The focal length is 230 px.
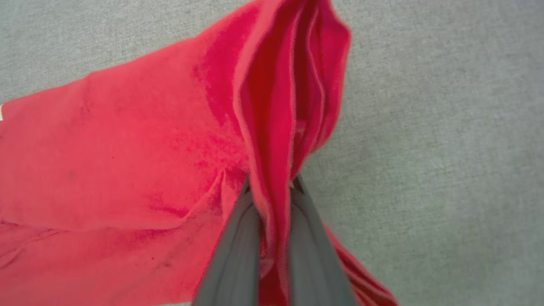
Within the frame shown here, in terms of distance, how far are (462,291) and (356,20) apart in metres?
0.163

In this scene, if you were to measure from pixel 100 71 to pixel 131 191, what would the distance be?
0.083 m

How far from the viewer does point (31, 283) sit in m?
0.144

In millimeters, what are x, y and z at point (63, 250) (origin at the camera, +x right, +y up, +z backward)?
(-138, -65, -145)

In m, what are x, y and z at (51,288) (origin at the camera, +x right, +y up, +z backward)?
(-0.145, -0.090, -0.143)

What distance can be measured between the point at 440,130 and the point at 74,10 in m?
0.262

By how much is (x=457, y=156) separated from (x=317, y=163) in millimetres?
76

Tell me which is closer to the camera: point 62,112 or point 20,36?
point 62,112

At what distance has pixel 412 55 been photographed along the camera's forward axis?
0.129 meters

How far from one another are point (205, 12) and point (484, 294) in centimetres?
23.1

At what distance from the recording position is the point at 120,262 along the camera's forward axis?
0.140m

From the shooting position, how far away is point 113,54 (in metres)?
0.149

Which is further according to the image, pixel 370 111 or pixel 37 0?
pixel 37 0

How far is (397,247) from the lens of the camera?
12.3cm

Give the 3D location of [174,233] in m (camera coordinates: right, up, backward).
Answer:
(-0.059, -0.048, -0.137)

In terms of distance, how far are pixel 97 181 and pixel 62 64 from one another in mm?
92

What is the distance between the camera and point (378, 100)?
128mm

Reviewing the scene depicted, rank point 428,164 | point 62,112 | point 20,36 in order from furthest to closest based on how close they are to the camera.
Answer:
1. point 20,36
2. point 62,112
3. point 428,164

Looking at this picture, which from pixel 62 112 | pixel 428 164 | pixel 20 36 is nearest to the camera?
pixel 428 164

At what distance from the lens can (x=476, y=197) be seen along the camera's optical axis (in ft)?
0.390

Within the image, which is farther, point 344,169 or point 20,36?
point 20,36

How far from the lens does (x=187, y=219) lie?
13.2cm

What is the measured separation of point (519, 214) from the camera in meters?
0.115
